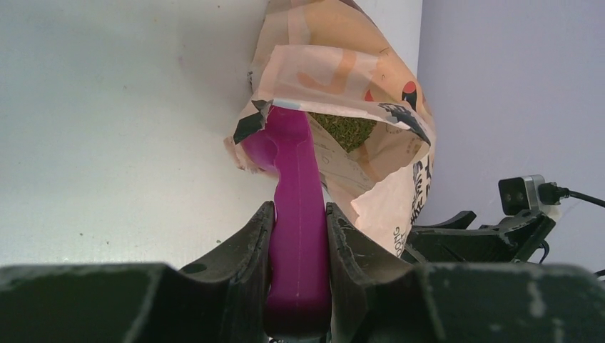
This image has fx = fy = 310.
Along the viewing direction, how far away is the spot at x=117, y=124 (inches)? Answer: 7.3 inches
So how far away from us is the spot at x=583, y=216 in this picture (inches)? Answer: 22.4 inches
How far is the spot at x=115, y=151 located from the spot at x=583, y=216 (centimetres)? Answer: 75.0 centimetres
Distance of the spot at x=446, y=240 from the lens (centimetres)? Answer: 26.8 centimetres
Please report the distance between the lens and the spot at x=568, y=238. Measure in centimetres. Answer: 58.0 centimetres
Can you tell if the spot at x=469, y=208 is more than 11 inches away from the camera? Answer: yes
